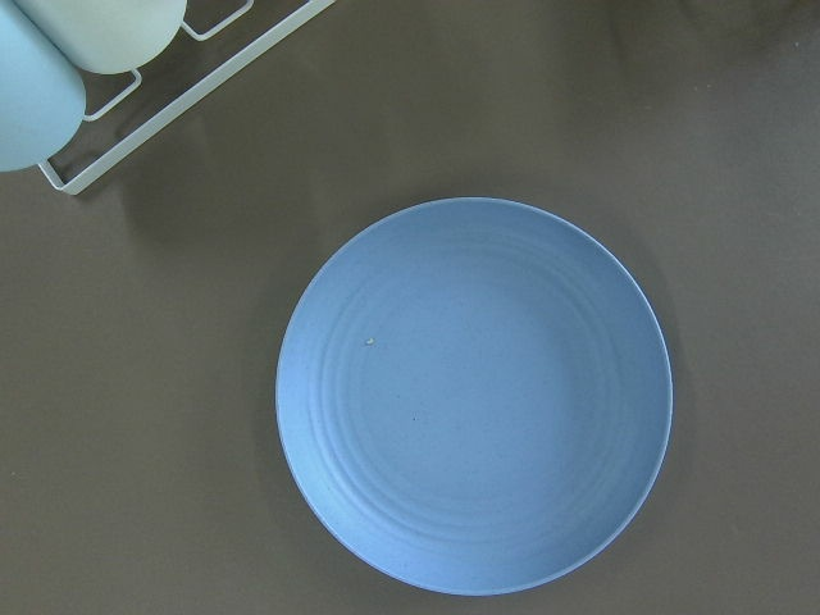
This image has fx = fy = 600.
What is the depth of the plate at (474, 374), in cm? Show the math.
True size ≈ 22.8 cm
Edges: (277, 395), (670, 395)
Size in pixels = 670 - 277 = 393 px
Depth = focal length × true size / size in pixels = 600 × 22.8 / 393 = 34.8 cm
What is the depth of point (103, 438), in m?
0.381
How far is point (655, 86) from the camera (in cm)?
37.1
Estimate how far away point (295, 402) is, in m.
0.358
